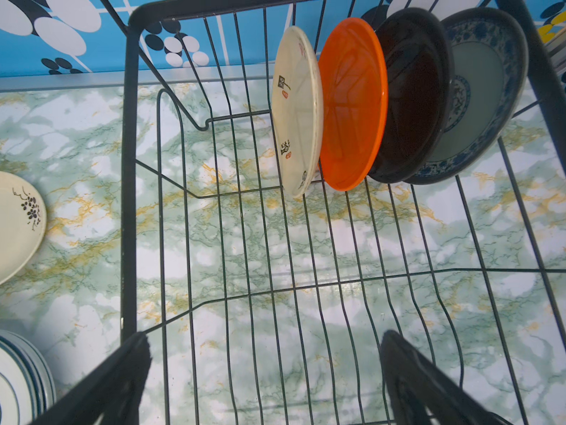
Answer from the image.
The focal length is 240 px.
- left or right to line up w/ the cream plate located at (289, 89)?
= right
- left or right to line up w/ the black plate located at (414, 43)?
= right
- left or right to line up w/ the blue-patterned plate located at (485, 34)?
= right
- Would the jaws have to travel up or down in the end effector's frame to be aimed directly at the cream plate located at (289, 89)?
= up
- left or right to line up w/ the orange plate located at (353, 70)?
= right
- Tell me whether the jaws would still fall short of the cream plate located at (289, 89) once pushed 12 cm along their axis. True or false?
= True
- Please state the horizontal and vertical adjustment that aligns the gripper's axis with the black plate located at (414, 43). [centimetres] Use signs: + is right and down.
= (13.6, -11.6)
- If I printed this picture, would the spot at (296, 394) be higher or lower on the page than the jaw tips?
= Lower
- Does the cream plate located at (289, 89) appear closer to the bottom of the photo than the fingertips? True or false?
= False
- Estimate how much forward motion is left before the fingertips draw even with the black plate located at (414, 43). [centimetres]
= 18.9
